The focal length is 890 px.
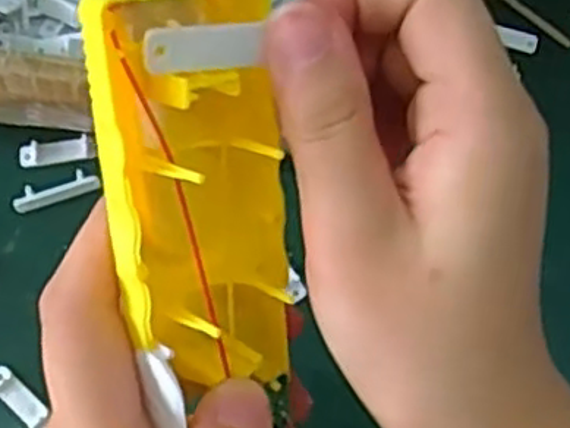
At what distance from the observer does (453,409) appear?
0.195m

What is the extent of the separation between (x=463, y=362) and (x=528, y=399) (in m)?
0.025

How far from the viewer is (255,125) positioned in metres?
0.205

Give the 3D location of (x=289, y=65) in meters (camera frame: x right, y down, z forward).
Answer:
(0.001, -0.032, 0.188)

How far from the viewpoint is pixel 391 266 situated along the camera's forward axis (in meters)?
0.186

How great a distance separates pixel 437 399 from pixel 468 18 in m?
0.083

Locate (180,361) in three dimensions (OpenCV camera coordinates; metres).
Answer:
(-0.025, 0.036, 0.220)

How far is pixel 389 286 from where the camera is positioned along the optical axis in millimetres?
188

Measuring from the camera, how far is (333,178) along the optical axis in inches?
7.38

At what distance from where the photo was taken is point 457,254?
18.3cm

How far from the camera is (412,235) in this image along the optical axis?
0.188 meters

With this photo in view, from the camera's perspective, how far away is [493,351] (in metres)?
0.191

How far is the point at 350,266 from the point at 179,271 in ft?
0.140

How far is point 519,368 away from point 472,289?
0.030m

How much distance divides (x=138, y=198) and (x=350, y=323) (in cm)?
5.4

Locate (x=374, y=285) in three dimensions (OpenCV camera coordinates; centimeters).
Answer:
(1.9, 1.5, 18.8)

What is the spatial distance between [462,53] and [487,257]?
0.140 ft

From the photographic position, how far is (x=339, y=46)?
187mm
